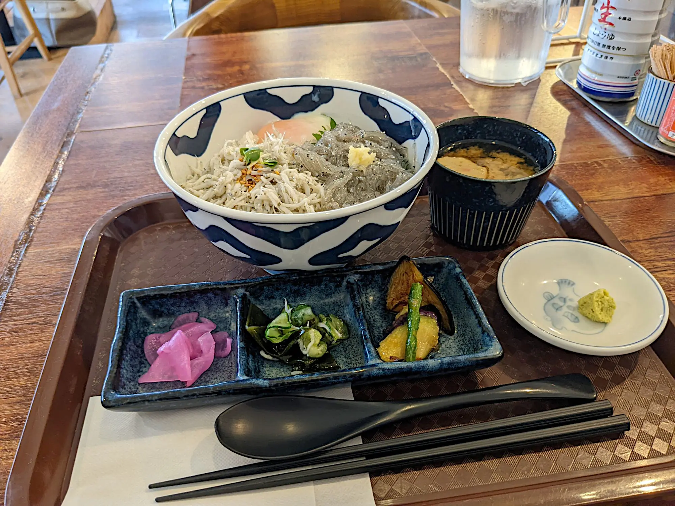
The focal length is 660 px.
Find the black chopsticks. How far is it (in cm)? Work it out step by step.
Location: (415, 440)
Edges: (152, 487), (611, 406)
Span in the image = sqrt((611 - 152)**2 + (487 - 406)**2) = 466 px
True span ~ 21.4 cm
Distance = focal length * true span / span in the image = 660 * 21.4 / 466 = 30.3 cm
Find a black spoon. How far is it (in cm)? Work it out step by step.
Location: (358, 417)
Edges: (218, 436), (590, 384)
Span in the image = sqrt((590 - 218)**2 + (436 - 384)**2) = 376 px
True span ~ 17.6 cm
Distance = focal length * true span / span in the image = 660 * 17.6 / 376 = 30.9 cm
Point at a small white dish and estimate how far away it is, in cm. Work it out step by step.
Location: (569, 279)
Edges: (498, 272), (667, 321)
Span in the image = sqrt((667 - 498)**2 + (321 - 272)**2) = 176 px
True span ~ 9.9 cm
Distance = focal length * true span / span in the image = 660 * 9.9 / 176 = 37.1 cm
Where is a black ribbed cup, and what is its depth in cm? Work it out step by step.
Location: (481, 197)
Edges: (457, 245), (517, 121)
Span in the image = sqrt((517 - 457)**2 + (245 - 121)**2) = 138 px
True span ~ 8.3 cm
Distance = focal length * true span / span in the image = 660 * 8.3 / 138 = 39.7 cm
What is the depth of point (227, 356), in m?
0.34
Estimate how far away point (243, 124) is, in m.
0.43
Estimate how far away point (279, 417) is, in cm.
30.7
